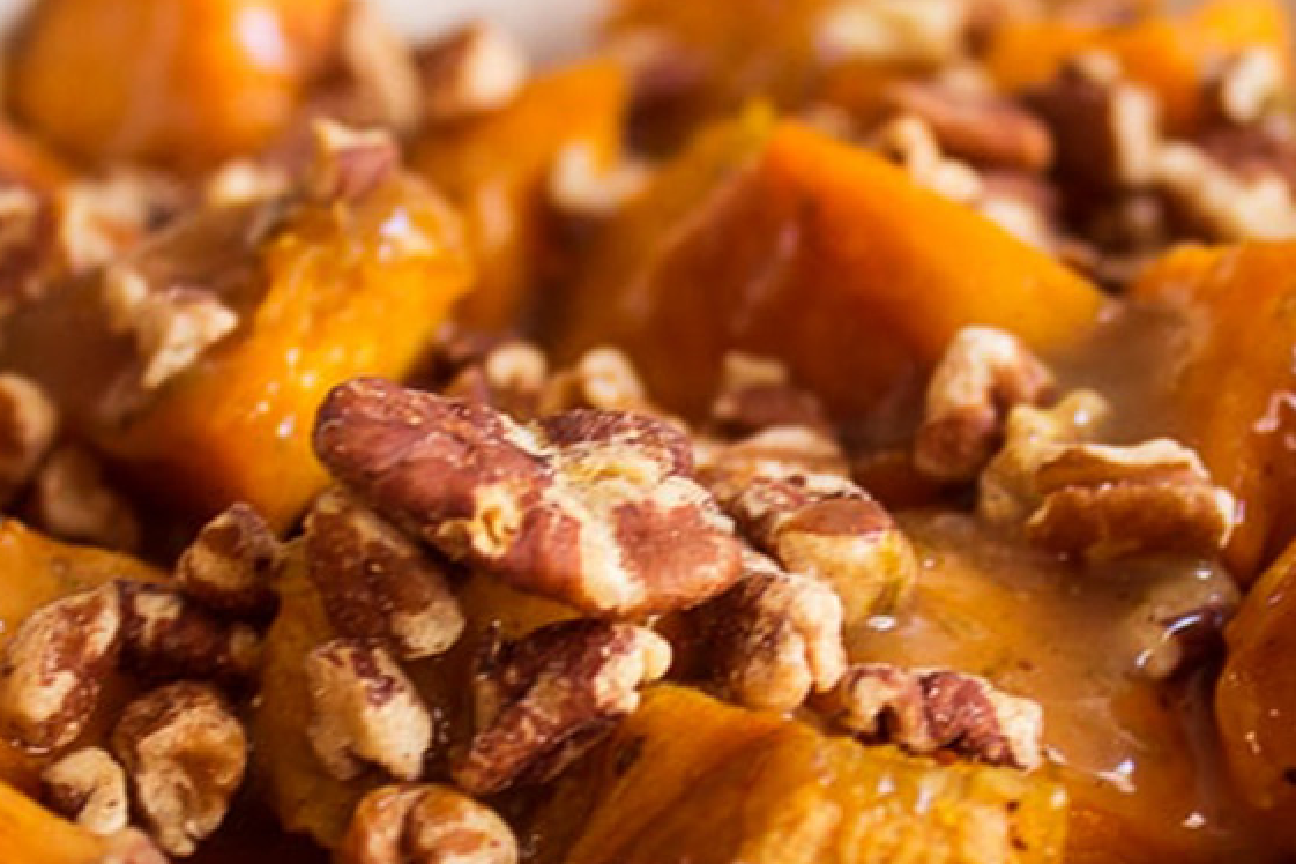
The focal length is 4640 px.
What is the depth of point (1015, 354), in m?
0.281
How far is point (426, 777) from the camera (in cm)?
25.6
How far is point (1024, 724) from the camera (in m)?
0.252
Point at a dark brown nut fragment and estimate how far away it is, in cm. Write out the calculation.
Position in the image: (539, 493)
Opposite edges: (317, 423), (738, 560)
Span in pixels = sqrt((738 - 317)^2 + (560 - 423)^2) = 443 px
True span ≈ 2.4 cm
Depth = focal length * true span / span in pixels = 4640 * 2.4 / 443 = 25.1 cm
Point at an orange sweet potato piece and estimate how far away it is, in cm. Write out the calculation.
Position in the image: (812, 271)
Opposite edges: (587, 262), (1096, 289)
Span in pixels = sqrt((1096 - 587)^2 + (289 - 262)^2) = 510 px
True span ≈ 3.2 cm
Depth = focal length * true span / span in pixels = 4640 * 3.2 / 510 = 29.1 cm
